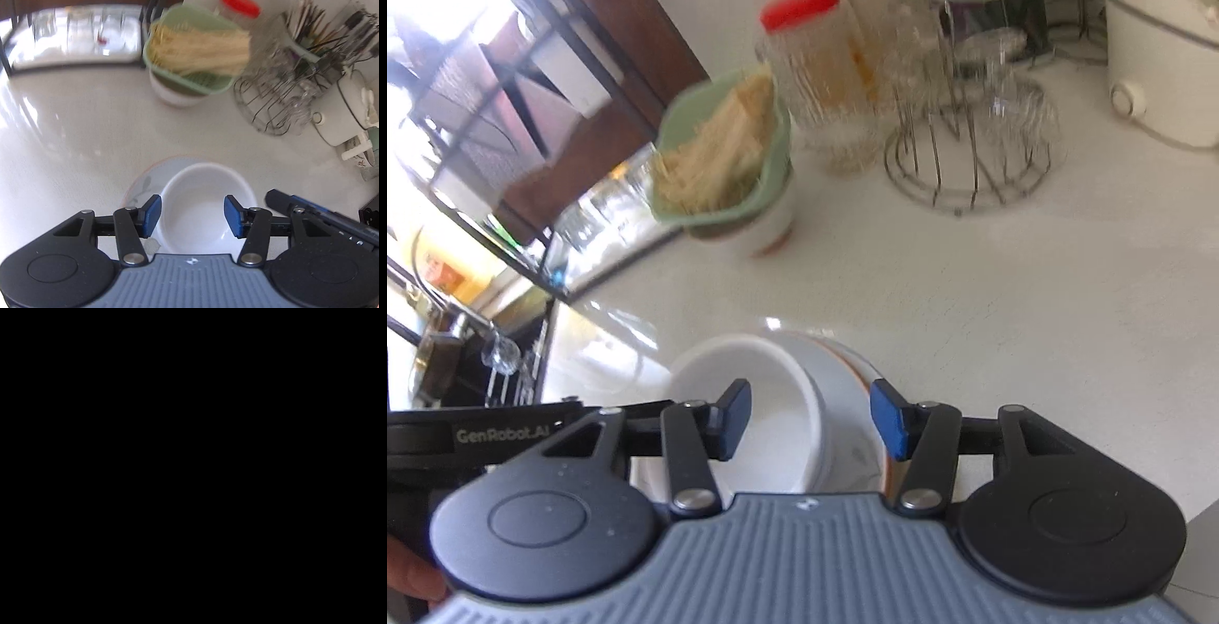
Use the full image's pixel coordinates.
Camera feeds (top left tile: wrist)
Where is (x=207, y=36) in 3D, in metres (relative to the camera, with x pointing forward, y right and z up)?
(0.248, 0.025, 0.166)

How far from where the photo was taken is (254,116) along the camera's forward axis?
1.337ft

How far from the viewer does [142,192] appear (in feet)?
0.761

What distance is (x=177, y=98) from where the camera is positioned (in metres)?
0.284

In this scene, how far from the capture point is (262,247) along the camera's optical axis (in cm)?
6.6

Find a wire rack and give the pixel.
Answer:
(281,100)

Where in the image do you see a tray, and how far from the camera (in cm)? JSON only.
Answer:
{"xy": [76, 58], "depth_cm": 28.9}

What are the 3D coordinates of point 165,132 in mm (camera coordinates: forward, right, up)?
(315, -38, 34)

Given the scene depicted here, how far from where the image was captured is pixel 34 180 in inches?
8.29

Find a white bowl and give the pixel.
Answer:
[201, 198]

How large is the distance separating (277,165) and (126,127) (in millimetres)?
293

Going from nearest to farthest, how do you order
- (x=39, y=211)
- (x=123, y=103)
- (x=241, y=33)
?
(x=39, y=211) < (x=241, y=33) < (x=123, y=103)

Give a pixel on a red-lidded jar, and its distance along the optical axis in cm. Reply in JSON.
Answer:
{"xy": [240, 7], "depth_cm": 31.5}

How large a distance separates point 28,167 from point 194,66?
0.277m

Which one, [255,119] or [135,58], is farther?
[255,119]

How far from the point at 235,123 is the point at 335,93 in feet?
1.091

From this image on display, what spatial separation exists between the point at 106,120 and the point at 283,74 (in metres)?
0.353

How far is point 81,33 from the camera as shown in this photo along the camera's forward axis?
0.294m

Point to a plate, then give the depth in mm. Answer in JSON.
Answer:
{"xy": [140, 188], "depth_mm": 228}

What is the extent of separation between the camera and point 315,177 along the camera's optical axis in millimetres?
417

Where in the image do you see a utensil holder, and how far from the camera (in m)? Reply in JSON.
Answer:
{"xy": [301, 50], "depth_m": 0.399}

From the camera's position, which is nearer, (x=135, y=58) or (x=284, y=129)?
(x=135, y=58)

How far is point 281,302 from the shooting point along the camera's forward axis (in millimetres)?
38
